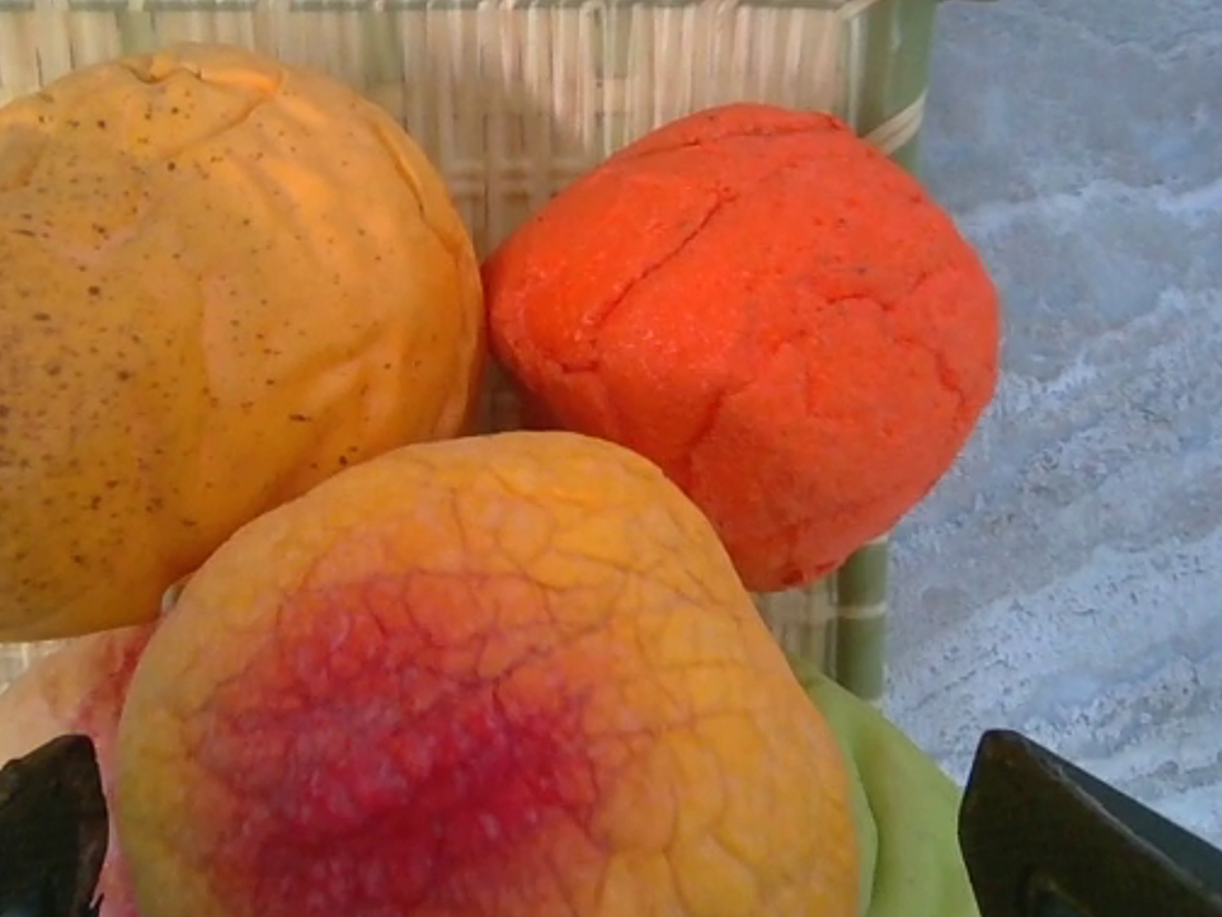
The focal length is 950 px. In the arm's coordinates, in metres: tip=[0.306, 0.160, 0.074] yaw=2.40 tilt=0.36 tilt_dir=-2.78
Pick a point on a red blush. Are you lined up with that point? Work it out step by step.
Red blush: at (481, 750)
Where the gripper would land: (536, 784)
Error right in the image ≈ -0.008 m
Error up in the image ≈ 0.015 m
Image right, in the arm's axes = (cos(yaw), sin(yaw)) = (cos(2.40), sin(2.40)) = (-0.737, 0.675)
Image up, in the arm's axes = (-sin(yaw), cos(yaw)) = (-0.675, -0.737)
Move = error right · image right + error up · image up = -0.008 · (-0.737, 0.675) + 0.015 · (-0.675, -0.737) = (-0.004, -0.016) m
New position = tip + move = (0.306, 0.160) + (-0.004, -0.016) = (0.302, 0.144) m
Distance to move = √((-0.004)² + (-0.016)²) = 0.016 m
Lined up (within 0.02 m)? 0.016 < 0.02, so yes
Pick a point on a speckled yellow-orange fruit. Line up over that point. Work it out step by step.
Speckled yellow-orange fruit: at (120, 340)
Where the gripper would land: (536, 784)
Error right in the image ≈ -0.034 m
Error up in the image ≈ 0.045 m
Image right, in the arm's axes = (cos(yaw), sin(yaw)) = (cos(2.40), sin(2.40)) = (-0.737, 0.675)
Image up, in the arm's axes = (-sin(yaw), cos(yaw)) = (-0.675, -0.737)
Move = error right · image right + error up · image up = -0.034 · (-0.737, 0.675) + 0.045 · (-0.675, -0.737) = (-0.005, -0.056) m
New position = tip + move = (0.306, 0.160) + (-0.005, -0.056) = (0.301, 0.104) m
Distance to move = √((-0.005)² + (-0.056)²) = 0.056 m
Lined up to begin with (within 0.02 m)? 0.056 ≥ 0.02, so no
